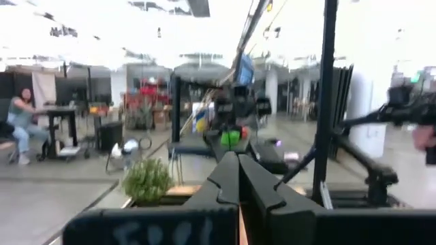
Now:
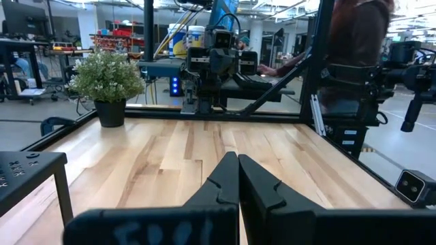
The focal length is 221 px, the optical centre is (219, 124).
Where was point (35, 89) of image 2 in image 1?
[71, 147]
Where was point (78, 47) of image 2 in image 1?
[110, 107]
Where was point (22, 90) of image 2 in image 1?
[60, 150]
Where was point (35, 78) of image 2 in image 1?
[72, 137]
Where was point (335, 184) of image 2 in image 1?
out of view
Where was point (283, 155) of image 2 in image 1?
out of view
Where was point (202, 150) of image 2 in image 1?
hidden
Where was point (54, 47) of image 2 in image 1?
[91, 109]
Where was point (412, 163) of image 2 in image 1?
out of view
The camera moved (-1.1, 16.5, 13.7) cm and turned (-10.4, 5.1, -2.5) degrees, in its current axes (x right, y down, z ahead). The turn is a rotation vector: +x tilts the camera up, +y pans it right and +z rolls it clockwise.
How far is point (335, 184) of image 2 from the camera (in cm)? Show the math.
Same point in image 1: out of view, so can't triangulate
Depth ~ 45.0 cm
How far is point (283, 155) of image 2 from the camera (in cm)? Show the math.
Same point in image 1: out of view, so can't triangulate
Depth ~ 54.7 cm
